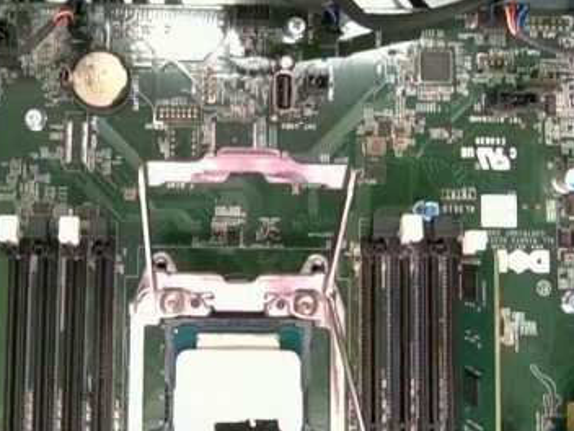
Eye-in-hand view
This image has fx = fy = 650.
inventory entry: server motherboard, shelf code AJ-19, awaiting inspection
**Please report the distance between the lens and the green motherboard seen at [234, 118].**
around 234 mm

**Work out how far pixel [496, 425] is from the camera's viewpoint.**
around 207 mm

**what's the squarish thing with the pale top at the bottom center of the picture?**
a computer processor

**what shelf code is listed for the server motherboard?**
the shelf code listed is AJ-19.

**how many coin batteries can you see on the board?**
just one

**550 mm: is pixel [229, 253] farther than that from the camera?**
no

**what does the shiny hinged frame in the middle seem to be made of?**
it looks like it's made of metal.

